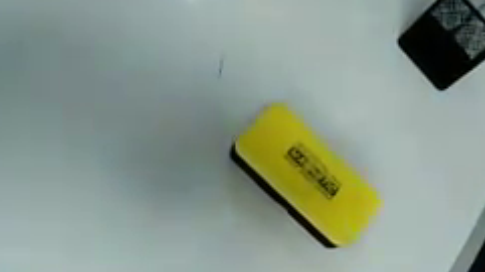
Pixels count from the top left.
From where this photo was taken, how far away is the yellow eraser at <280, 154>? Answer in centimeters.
29.5 cm

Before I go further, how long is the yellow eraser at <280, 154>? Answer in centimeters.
10.9 cm

